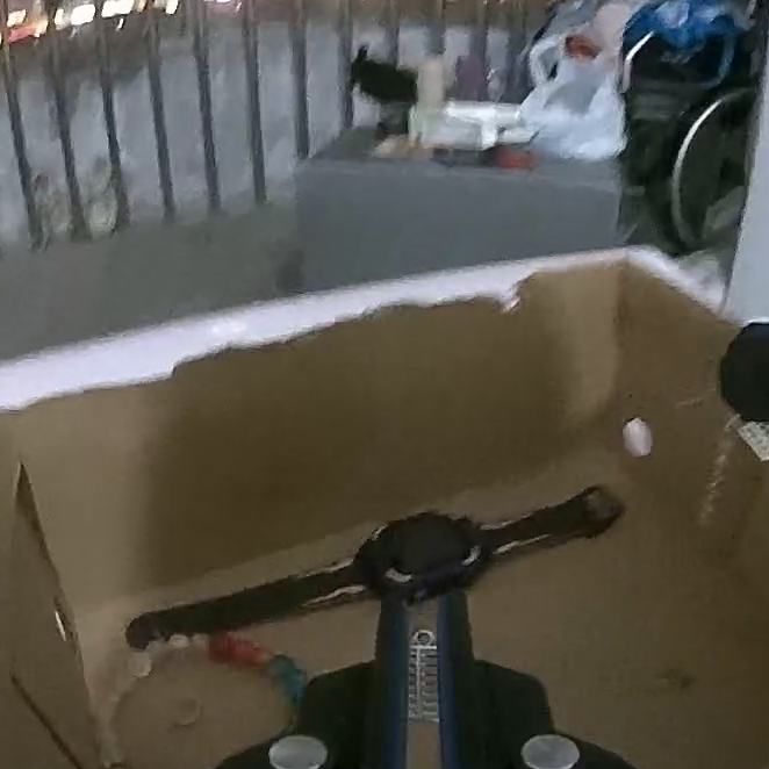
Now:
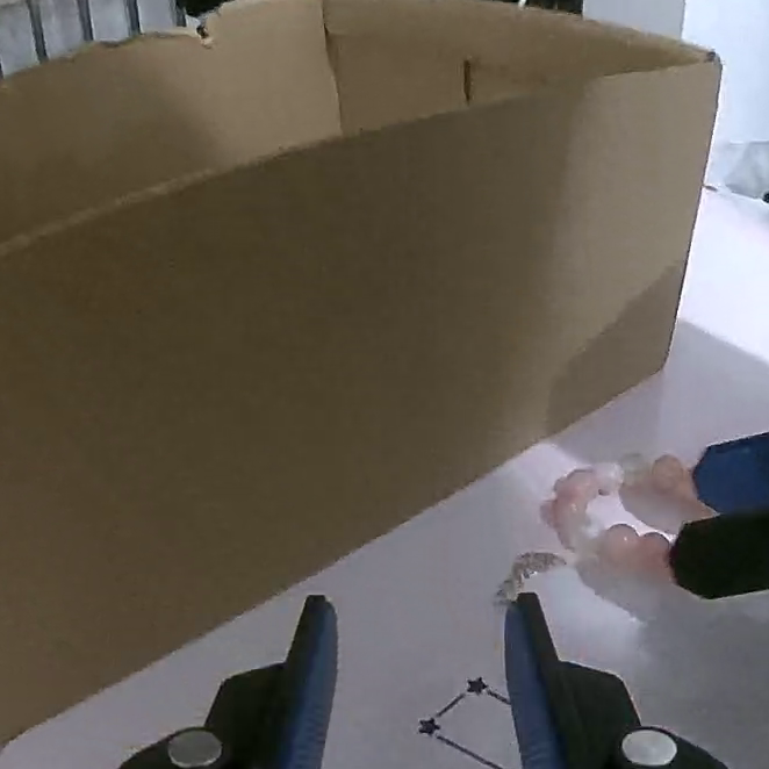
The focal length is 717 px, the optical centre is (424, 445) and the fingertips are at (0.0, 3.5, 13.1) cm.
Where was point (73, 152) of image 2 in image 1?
[362, 402]
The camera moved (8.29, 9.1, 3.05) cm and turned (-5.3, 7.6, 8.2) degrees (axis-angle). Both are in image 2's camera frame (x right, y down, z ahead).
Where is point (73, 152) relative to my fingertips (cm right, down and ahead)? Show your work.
In image 1: (362, 402)
Lens distortion: too large to triangulate
Estimated depth ≈ 26.6 cm
Right of the camera ≈ -15.2 cm
Down from the camera ≈ -12.7 cm
From the fingertips = (right, down, depth) − fingertips = (-15.2, -12.7, 26.6) − (0.0, 3.5, 13.1) = (-15.2, -16.2, 13.5) cm
If I closed now, would that point be between the fingertips? no
